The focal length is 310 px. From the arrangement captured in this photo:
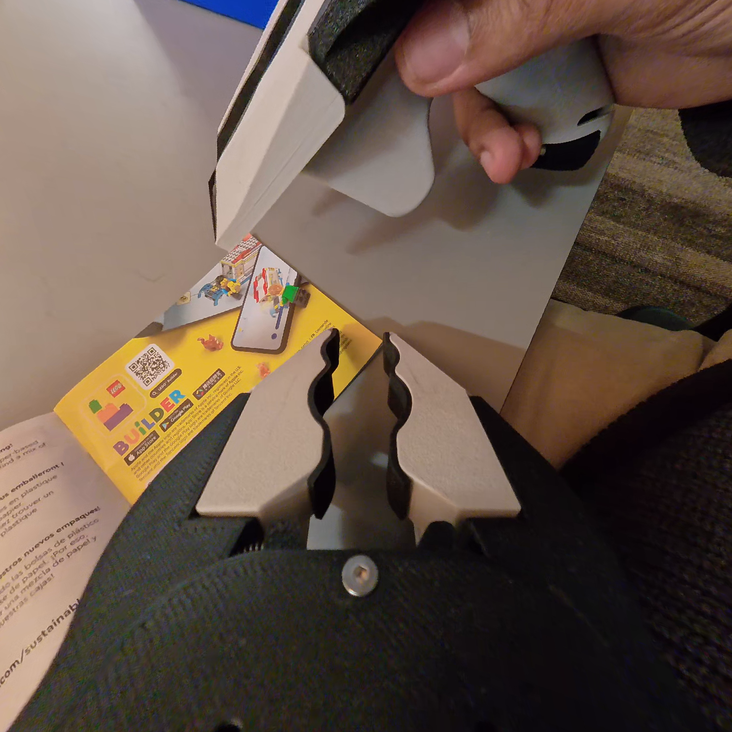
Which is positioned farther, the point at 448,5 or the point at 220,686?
the point at 448,5

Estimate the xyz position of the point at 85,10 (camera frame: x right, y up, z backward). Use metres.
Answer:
(-0.213, 0.270, -0.233)

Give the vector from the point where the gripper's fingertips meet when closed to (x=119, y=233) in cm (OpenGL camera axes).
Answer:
(-14.8, 6.5, -3.1)

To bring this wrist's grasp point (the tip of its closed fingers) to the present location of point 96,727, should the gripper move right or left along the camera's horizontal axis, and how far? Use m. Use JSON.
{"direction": "left", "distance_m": 0.032}

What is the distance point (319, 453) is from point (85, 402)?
15.1 cm

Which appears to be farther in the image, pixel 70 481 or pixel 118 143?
pixel 118 143

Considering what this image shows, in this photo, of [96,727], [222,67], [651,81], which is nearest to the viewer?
[96,727]

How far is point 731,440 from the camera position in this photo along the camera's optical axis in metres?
0.12

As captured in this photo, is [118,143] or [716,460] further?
[118,143]

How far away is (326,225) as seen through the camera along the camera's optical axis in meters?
0.17

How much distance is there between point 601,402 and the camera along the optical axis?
0.20 m

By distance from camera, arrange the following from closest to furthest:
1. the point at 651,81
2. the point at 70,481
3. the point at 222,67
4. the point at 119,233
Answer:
the point at 651,81 → the point at 70,481 → the point at 119,233 → the point at 222,67

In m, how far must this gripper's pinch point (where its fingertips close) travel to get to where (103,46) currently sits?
0.30

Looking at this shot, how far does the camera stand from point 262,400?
0.09 meters

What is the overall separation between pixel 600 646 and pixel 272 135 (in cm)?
12.0

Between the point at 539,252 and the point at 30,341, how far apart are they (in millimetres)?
282

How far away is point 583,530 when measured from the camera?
0.199ft

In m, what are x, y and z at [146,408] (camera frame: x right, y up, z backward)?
(-0.110, -0.021, -0.154)

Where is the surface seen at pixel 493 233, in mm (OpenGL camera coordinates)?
(69, 72, -166)

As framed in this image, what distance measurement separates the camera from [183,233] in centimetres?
18.1

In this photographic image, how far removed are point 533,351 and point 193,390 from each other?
0.21 m

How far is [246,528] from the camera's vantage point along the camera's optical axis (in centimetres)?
6.1

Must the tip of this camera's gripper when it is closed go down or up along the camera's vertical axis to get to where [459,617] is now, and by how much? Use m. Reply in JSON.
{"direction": "down", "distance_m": 0.052}

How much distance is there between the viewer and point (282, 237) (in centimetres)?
17.5

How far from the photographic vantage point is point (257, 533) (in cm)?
6.2

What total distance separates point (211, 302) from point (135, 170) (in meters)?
0.11

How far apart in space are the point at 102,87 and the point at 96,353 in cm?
19.6
